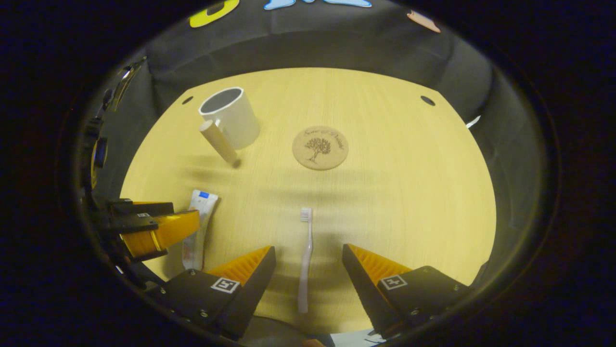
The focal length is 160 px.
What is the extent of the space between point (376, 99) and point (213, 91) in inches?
22.15

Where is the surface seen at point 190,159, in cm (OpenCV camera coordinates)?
(-25.5, -4.6, 26.1)

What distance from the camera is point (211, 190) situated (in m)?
0.228

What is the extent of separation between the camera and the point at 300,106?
1.034ft

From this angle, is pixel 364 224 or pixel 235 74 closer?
pixel 364 224

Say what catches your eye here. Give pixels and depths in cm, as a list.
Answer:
- pale toothbrush [305, 258]: 17.6 cm
- round wooden coaster [320, 147]: 25.7 cm

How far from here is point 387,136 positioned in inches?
10.55

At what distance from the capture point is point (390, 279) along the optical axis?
0.066m

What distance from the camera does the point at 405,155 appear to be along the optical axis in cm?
24.7

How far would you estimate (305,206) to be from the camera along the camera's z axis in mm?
214

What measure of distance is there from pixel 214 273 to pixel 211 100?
0.913 feet

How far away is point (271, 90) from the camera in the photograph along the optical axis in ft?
1.191

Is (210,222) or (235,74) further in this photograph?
(235,74)

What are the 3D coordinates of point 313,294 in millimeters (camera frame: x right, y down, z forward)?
(6, 180, 154)

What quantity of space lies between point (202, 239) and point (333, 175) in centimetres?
23.8

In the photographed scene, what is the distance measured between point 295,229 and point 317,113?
256 mm

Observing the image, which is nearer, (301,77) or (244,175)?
(244,175)

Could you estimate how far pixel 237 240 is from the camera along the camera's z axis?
19.2cm
